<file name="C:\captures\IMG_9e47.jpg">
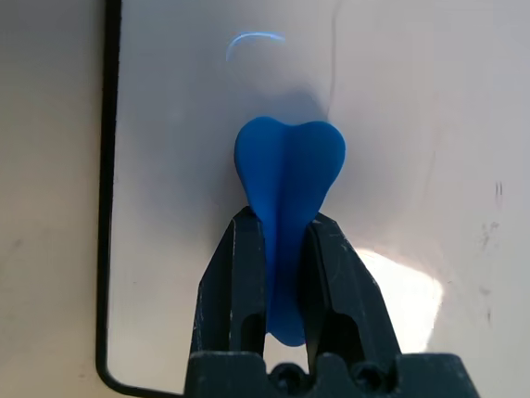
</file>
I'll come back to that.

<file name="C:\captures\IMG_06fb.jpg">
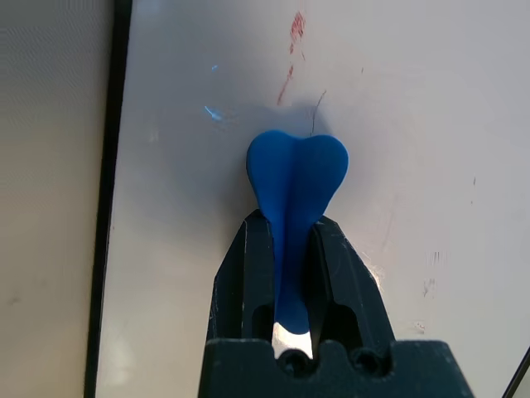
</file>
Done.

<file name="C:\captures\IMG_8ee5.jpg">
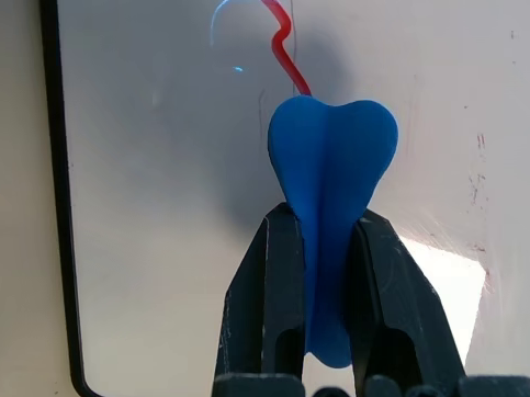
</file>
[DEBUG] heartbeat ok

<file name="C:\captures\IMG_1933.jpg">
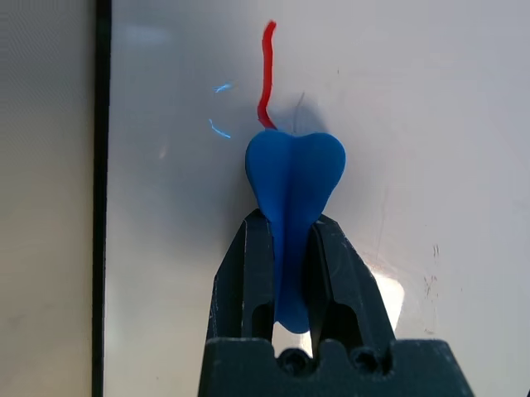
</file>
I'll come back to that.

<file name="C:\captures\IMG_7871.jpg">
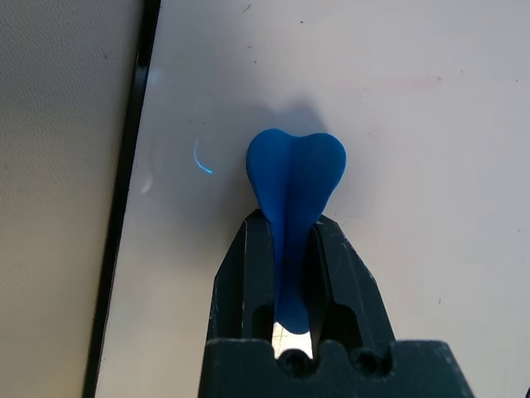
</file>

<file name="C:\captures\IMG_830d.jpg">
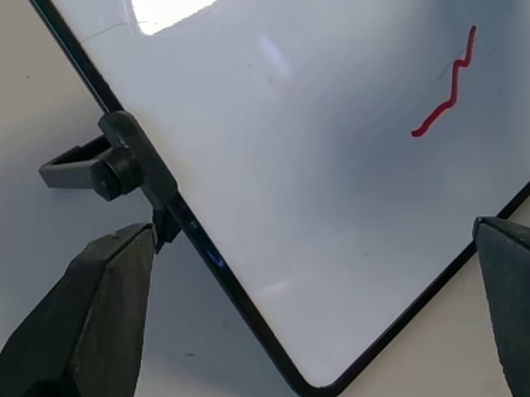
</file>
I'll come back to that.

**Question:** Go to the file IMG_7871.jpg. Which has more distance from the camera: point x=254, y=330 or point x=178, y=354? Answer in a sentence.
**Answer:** Of point x=178, y=354 and point x=254, y=330, the one with the larger depth is point x=178, y=354.

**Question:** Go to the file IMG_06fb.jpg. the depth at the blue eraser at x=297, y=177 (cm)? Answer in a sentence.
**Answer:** The distance from the camera to the blue eraser at x=297, y=177 is 11.3 centimeters.

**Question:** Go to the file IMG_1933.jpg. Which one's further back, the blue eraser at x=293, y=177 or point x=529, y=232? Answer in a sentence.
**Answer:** Comparing the blue eraser at x=293, y=177 with point x=529, y=232, the object at greater depth is point x=529, y=232.

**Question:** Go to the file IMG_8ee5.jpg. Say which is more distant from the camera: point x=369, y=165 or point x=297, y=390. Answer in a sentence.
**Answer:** When point x=369, y=165 and point x=297, y=390 are compared by camera distance, the farther is point x=369, y=165.

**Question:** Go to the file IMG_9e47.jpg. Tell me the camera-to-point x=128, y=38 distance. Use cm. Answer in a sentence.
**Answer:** Point x=128, y=38 is at a depth of 13.6 centimeters.

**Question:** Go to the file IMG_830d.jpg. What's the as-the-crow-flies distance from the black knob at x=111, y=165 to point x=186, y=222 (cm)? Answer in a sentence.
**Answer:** Point x=186, y=222 lies at a distance from the black knob at x=111, y=165 of about 1.4 centimeters.

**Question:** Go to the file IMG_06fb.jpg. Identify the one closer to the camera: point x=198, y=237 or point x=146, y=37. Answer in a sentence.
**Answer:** Weighing point x=198, y=237 against point x=146, y=37 for camera distance, the nearer is point x=146, y=37.

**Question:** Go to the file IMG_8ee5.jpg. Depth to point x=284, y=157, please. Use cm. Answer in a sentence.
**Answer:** The z-distance from the camera to point x=284, y=157 is 11.2 centimeters.

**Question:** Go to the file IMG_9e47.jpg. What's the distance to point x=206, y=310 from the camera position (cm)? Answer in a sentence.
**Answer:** The depth of point x=206, y=310 is 8.4 centimeters.

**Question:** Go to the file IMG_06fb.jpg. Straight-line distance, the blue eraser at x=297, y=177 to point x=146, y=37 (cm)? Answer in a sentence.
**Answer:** Between the blue eraser at x=297, y=177 and point x=146, y=37, the distance is 7.5 centimeters.

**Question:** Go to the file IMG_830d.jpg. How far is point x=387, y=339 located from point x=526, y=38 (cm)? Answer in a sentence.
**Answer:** As the crow flies, point x=387, y=339 to point x=526, y=38 is 7.4 centimeters.

